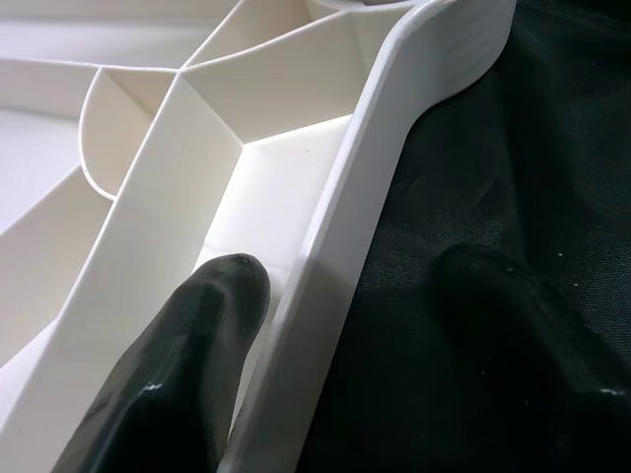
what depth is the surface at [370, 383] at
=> 9.8 cm
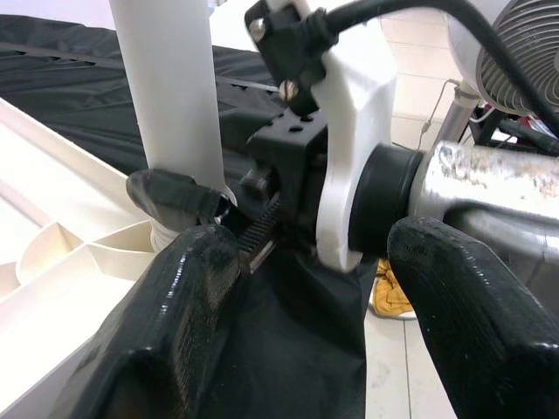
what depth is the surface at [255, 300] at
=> 21.0 cm
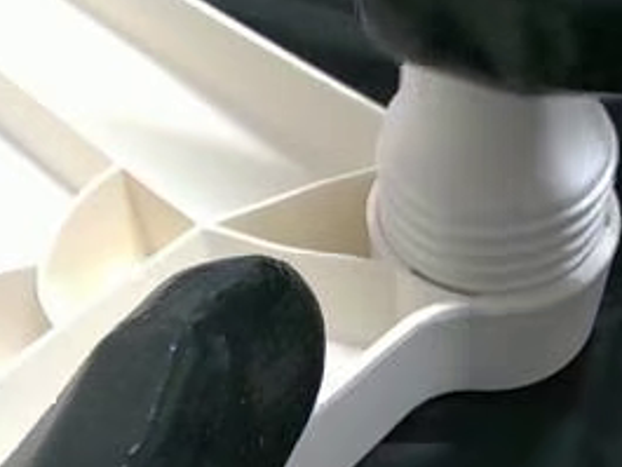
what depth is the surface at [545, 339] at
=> 18.9 cm
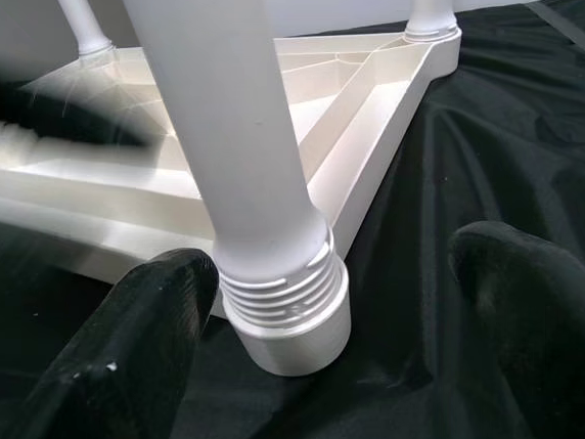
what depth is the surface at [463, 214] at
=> 21.5 cm
